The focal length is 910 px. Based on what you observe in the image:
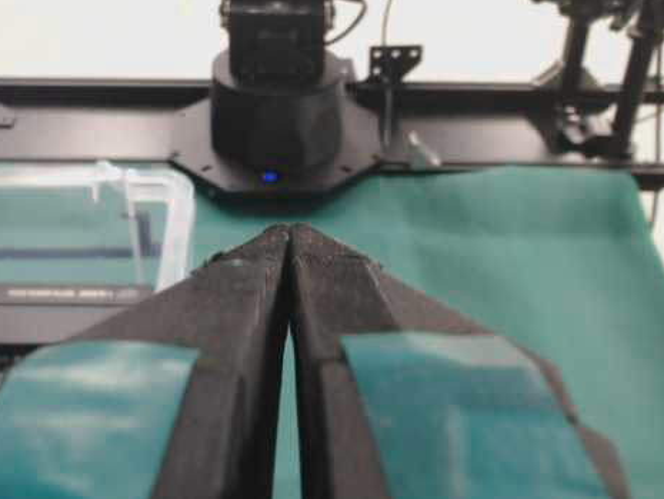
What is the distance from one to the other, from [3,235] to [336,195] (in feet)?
1.018

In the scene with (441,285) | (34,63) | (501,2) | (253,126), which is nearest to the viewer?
(441,285)

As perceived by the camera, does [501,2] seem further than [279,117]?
Yes

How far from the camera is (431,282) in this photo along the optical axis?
70.5 cm

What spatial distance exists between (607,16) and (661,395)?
22.41 inches

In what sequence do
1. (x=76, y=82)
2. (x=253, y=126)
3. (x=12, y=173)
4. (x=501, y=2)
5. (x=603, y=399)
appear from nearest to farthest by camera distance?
(x=603, y=399) → (x=12, y=173) → (x=253, y=126) → (x=76, y=82) → (x=501, y=2)

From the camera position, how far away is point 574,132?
87.7 cm

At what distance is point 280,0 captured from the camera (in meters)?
0.744

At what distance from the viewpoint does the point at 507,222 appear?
0.766 metres

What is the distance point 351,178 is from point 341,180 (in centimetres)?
1.2

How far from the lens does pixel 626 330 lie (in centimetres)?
11.0

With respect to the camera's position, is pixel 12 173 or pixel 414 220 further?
pixel 414 220

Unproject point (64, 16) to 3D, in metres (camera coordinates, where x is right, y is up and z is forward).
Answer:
(-0.682, 0.596, 2.271)

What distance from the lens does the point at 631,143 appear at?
0.868 metres

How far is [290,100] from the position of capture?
0.742 metres

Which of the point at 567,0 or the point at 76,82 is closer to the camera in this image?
the point at 567,0

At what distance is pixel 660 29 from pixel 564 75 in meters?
0.120

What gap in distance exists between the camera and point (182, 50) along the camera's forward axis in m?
2.165

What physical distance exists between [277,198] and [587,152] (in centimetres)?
30.7

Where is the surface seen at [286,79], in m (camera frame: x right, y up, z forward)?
(-0.038, 0.143, 0.761)

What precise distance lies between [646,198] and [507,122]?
145mm

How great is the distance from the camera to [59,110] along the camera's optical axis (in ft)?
2.822

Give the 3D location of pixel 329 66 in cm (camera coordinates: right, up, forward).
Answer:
(-0.2, 15.9, 78.8)
